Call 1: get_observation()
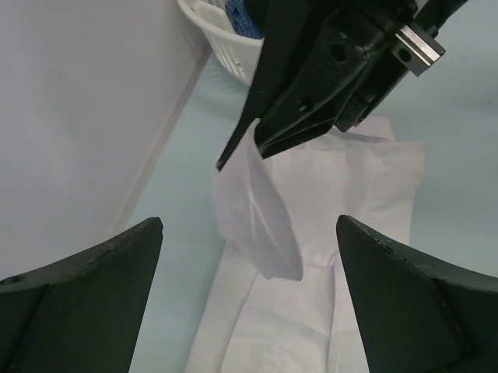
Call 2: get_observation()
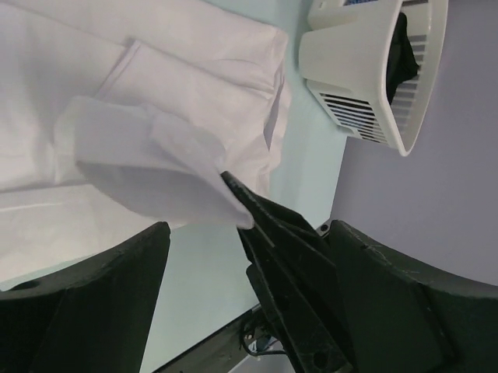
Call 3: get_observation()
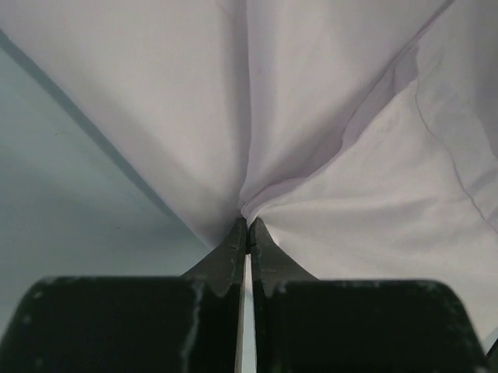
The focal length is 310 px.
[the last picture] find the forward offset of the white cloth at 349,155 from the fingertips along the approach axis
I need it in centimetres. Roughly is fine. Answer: ~3 centimeters
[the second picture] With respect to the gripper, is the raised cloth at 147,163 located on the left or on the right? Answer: left
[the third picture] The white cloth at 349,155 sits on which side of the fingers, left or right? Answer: right
